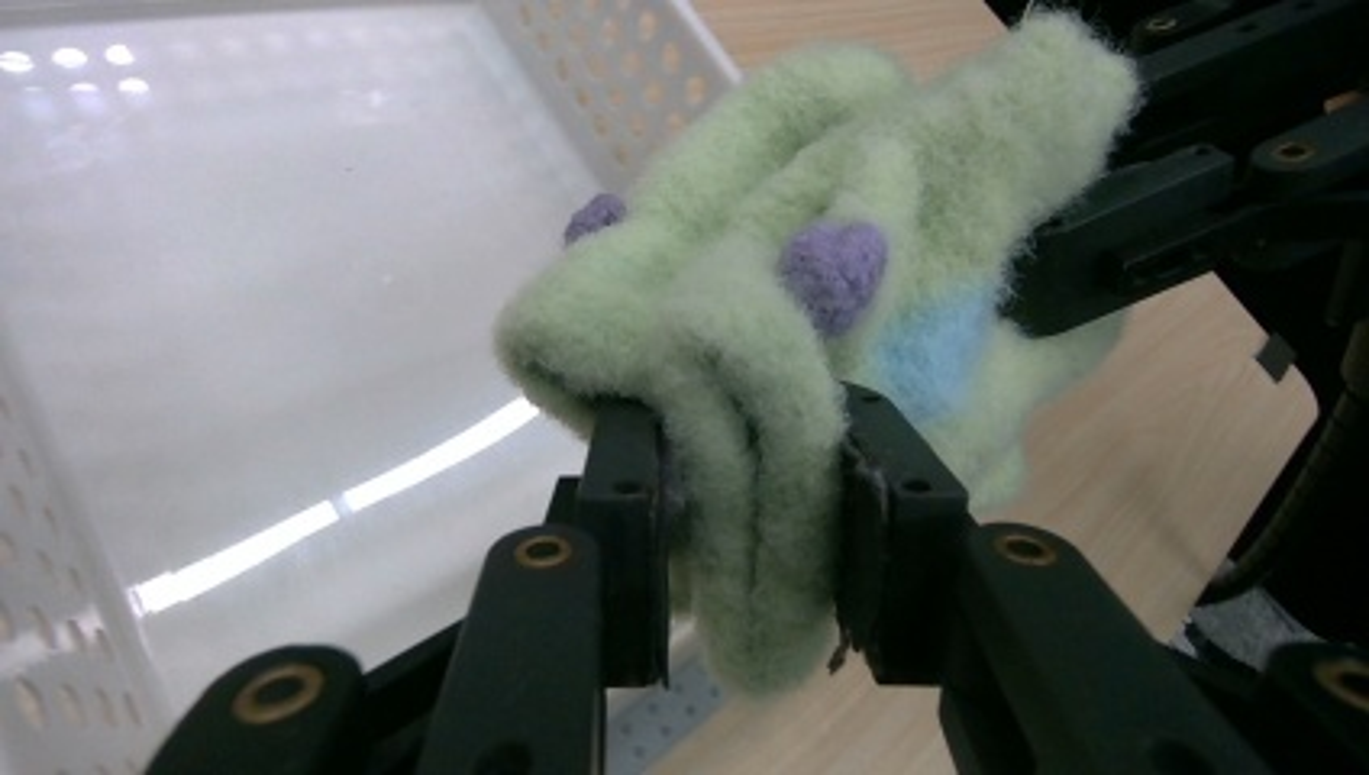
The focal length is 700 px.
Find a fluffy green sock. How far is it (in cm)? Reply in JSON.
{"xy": [795, 269], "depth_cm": 8.5}
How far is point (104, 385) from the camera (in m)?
0.187
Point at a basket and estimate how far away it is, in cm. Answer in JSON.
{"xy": [301, 172], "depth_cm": 23.9}
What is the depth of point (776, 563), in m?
0.088
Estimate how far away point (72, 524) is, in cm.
17.1
